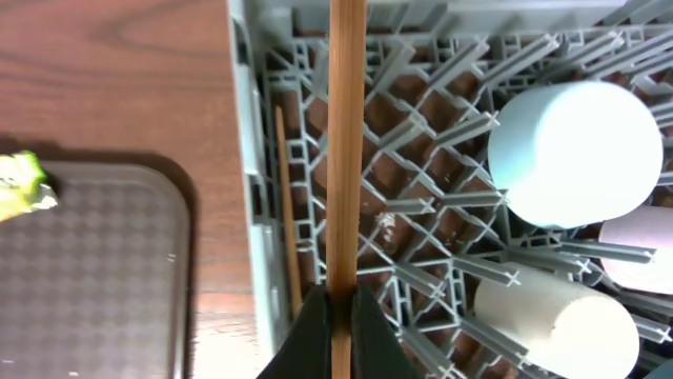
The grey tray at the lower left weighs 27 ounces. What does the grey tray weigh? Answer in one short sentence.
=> The grey tray weighs 27 ounces.
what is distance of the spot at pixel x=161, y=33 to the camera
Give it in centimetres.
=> around 29.5 cm
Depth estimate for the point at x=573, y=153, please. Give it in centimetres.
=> around 22.9 cm
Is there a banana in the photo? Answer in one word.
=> No
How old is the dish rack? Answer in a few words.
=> Can't tell from the photo.
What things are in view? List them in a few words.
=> Wooden sticks, rack, white rounded items, grey tray, yellow-green object, black gripper.
